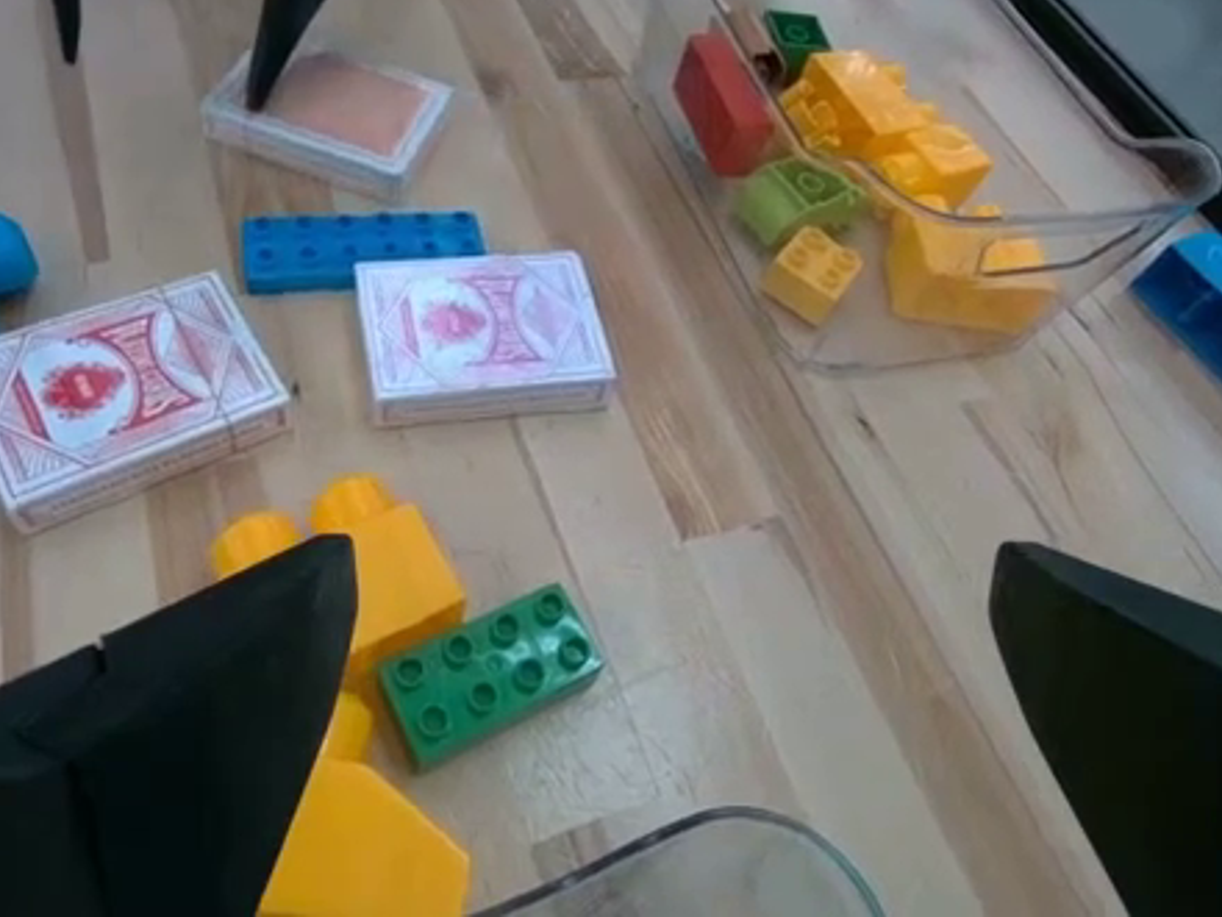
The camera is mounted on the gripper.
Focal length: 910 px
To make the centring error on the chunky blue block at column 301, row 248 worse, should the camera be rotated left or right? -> Right.
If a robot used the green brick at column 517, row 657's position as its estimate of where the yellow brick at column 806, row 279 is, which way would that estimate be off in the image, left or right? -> Left.
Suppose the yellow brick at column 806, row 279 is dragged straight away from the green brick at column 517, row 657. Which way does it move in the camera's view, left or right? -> Right.
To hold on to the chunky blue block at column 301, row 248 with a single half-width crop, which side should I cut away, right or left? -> Right.
